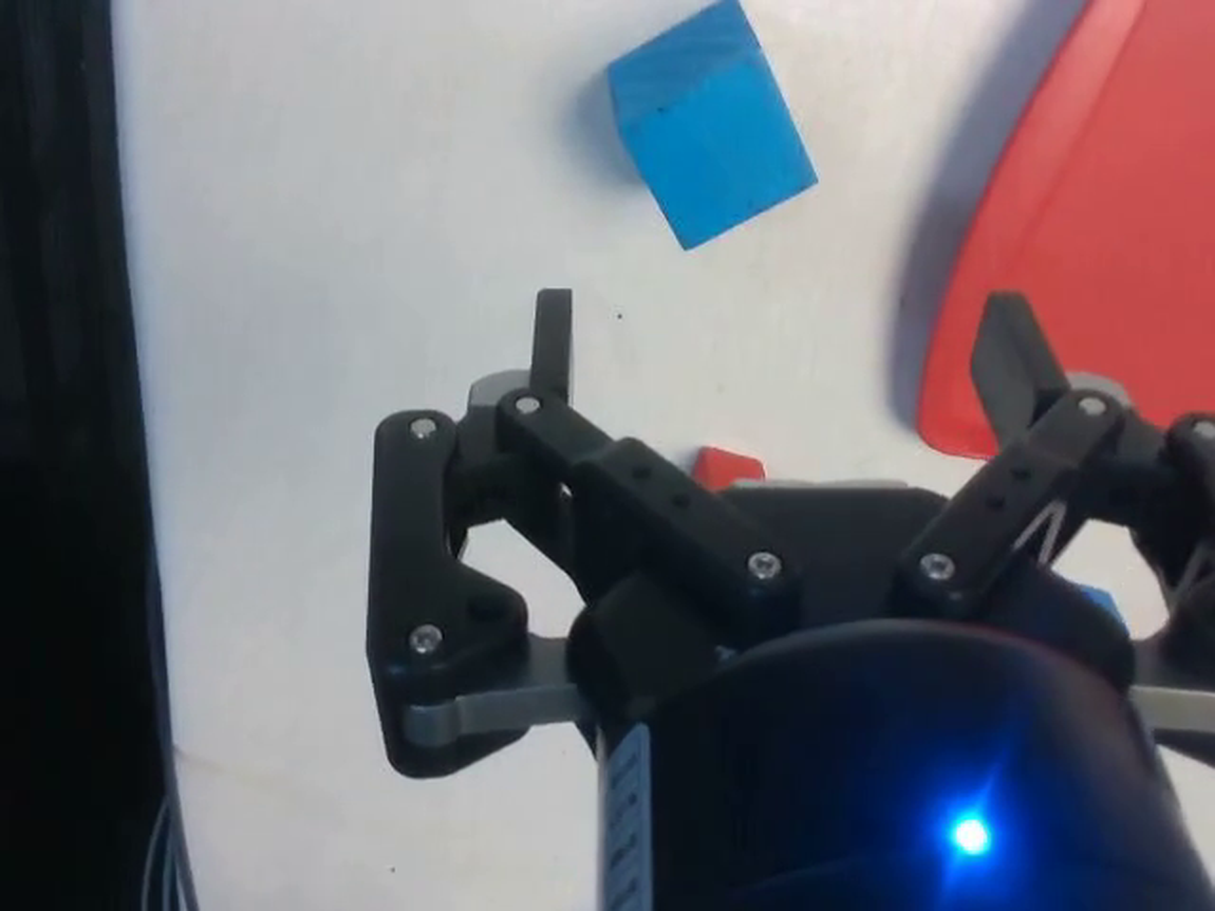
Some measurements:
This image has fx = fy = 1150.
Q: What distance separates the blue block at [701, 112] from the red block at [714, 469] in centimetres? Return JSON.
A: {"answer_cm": 18.1}
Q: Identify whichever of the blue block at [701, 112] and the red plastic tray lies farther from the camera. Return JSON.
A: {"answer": "red plastic tray"}
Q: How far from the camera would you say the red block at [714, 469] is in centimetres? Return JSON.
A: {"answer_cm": 49.6}
